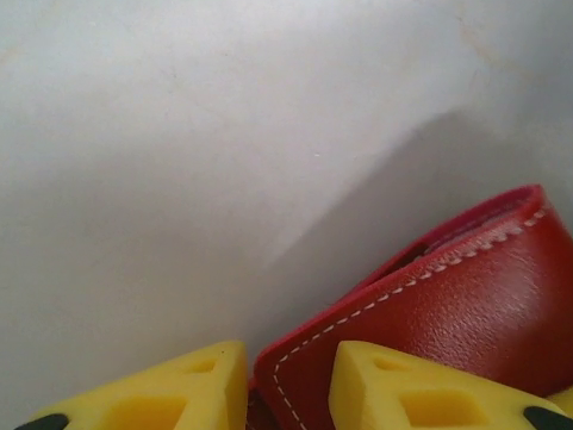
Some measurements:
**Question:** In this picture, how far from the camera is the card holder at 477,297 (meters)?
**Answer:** 0.084 m from the camera.

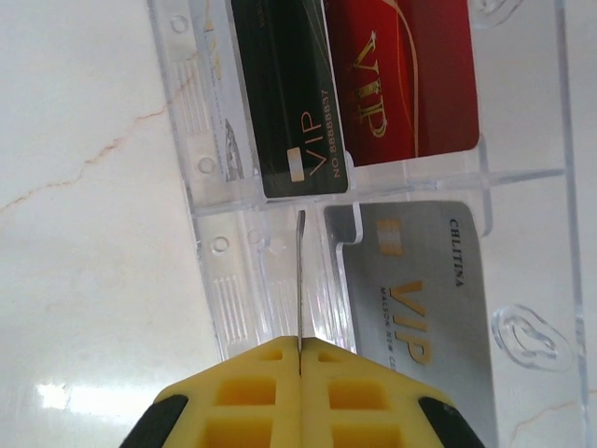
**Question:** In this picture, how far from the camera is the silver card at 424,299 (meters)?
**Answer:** 0.105 m from the camera.

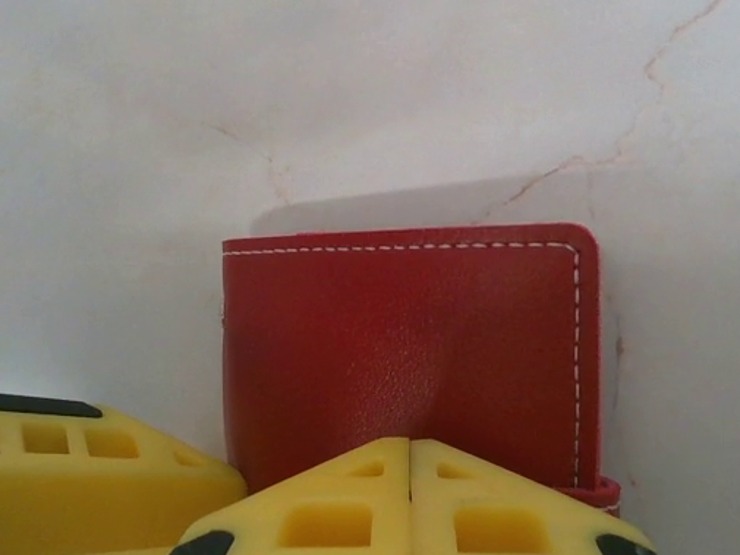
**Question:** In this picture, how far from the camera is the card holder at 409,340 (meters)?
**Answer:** 0.101 m from the camera.

